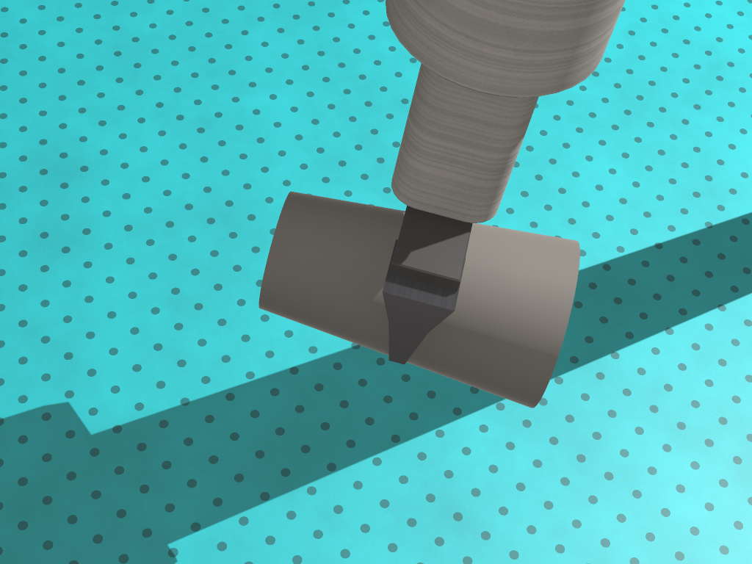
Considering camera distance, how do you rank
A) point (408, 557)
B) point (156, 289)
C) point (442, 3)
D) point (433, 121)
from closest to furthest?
point (442, 3)
point (433, 121)
point (408, 557)
point (156, 289)

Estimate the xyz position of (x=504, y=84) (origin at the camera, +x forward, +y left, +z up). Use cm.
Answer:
(33.9, -3.6, 5.5)

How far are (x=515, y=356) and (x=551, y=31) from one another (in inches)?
5.74

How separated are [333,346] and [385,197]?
0.14 metres

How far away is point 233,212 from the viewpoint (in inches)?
34.19

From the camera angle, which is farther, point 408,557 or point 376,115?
point 376,115

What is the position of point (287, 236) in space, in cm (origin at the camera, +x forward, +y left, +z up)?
(44.3, 3.2, 1.7)

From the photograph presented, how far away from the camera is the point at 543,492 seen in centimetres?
75.8

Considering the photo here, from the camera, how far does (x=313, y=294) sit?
44.4cm

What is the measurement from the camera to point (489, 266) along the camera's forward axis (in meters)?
0.44

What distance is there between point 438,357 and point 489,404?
1.159 ft

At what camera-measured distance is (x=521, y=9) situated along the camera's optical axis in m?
0.32

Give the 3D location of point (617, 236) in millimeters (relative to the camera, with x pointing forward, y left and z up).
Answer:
(881, -176, 33)

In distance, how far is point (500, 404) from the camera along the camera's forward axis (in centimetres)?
79.3

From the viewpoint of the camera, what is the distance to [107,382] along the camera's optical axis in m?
0.78

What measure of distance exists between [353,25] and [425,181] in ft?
2.07

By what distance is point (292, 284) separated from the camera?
0.44 m

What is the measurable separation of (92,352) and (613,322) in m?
0.35

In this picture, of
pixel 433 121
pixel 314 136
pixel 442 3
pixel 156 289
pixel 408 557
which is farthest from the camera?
pixel 314 136

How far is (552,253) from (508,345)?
0.126 ft

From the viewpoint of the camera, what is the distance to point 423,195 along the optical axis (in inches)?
15.33

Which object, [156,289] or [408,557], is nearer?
[408,557]
